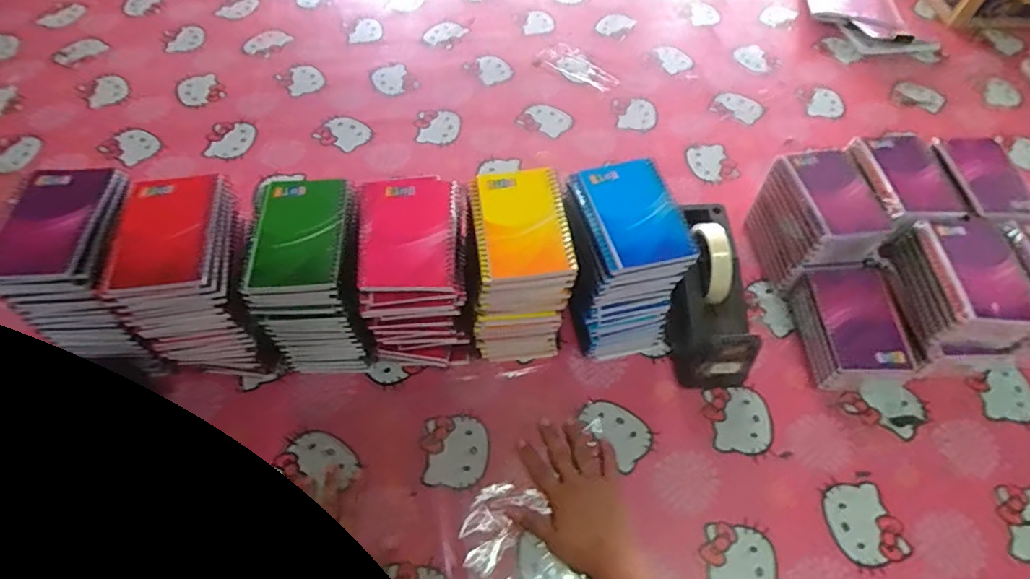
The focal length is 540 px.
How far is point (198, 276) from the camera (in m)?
0.527
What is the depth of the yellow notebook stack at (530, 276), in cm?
61.3
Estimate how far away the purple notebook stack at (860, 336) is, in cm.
64.5
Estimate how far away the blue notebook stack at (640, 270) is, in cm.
62.2
